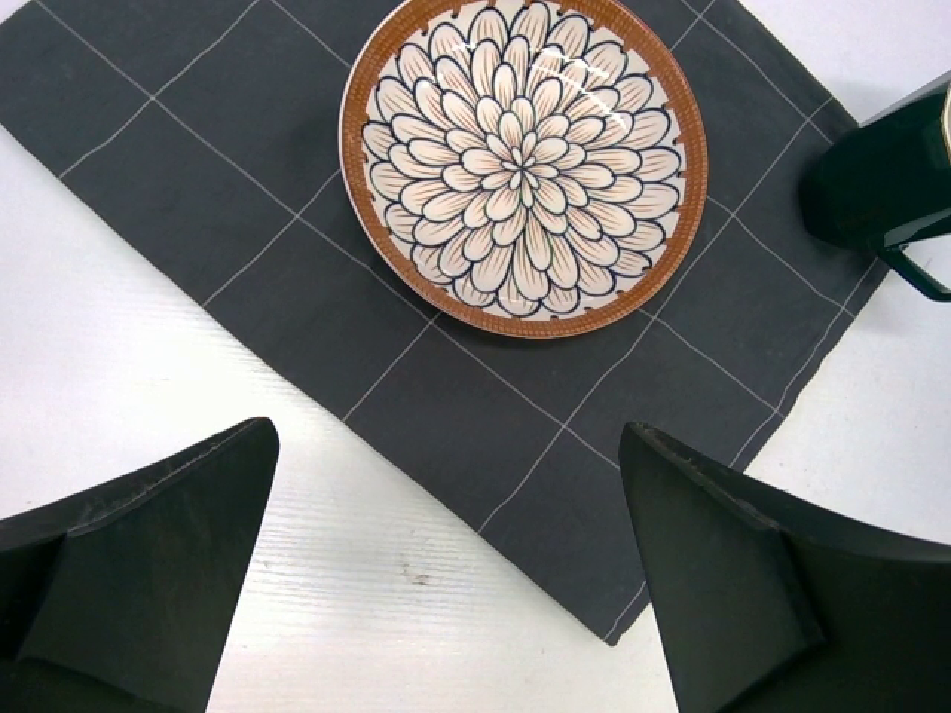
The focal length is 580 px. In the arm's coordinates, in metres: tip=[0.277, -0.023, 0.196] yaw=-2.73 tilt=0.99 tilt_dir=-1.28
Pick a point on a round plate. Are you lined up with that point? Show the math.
Round plate: pixel (523, 144)
Spot straight below the gripper: (400, 427)
Offset right in the image: about 0.068 m
Offset up in the image: about 0.166 m
Image right, in the arm's axes = (cos(yaw), sin(yaw)) = (cos(-2.73), sin(-2.73)) = (-0.916, -0.400)
Image up, in the arm's axes = (-sin(yaw), cos(yaw)) = (0.400, -0.916)
Move = offset right * image right + offset up * image up = 0.068 * (-0.916, -0.400) + 0.166 * (0.400, -0.916) = (0.004, -0.179) m
Goal = tip + move = (0.277, -0.023) + (0.004, -0.179) = (0.281, -0.202) m
Distance to move = sqrt(0.004^2 + (-0.179)^2) = 0.179 m
Lined up (within 0.02 m)? 0.179 >= 0.02, so no
